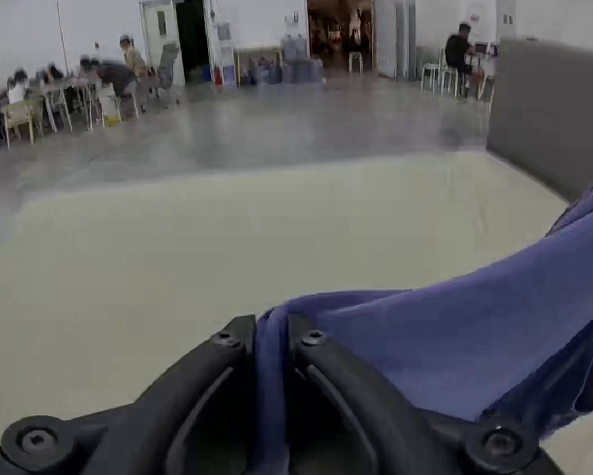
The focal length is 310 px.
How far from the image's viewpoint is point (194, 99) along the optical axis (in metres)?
4.768

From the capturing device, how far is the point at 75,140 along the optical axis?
331.0 centimetres

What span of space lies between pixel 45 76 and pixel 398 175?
6370 mm

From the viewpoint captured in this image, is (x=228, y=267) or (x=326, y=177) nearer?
(x=228, y=267)

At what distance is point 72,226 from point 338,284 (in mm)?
808

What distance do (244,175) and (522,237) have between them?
898 mm

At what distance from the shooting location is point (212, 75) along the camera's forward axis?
5.709 m

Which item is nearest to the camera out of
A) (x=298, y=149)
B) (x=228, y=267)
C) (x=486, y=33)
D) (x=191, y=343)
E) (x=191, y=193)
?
(x=191, y=343)

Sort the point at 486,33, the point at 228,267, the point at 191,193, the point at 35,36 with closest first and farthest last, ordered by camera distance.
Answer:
the point at 228,267, the point at 191,193, the point at 35,36, the point at 486,33

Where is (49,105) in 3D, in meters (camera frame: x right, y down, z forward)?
(-3.892, -1.920, 3.489)

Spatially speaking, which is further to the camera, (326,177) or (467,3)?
(467,3)

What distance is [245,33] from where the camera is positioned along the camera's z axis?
536.0 centimetres

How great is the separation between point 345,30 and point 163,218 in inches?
286.94

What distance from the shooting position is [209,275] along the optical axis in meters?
0.657

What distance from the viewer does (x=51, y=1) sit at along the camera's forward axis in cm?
377.1

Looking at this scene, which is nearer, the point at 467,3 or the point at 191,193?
the point at 191,193

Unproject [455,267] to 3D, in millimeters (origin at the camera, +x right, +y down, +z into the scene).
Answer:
(356, 79, 644)

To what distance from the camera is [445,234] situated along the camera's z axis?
29.34 inches

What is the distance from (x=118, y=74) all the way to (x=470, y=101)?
17.685 feet

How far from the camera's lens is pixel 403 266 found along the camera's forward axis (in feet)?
2.182

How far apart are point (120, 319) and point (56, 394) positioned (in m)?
0.204

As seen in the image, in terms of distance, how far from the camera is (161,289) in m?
0.615

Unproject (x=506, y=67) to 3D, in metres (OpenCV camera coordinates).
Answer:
(0.843, -0.605, 0.903)
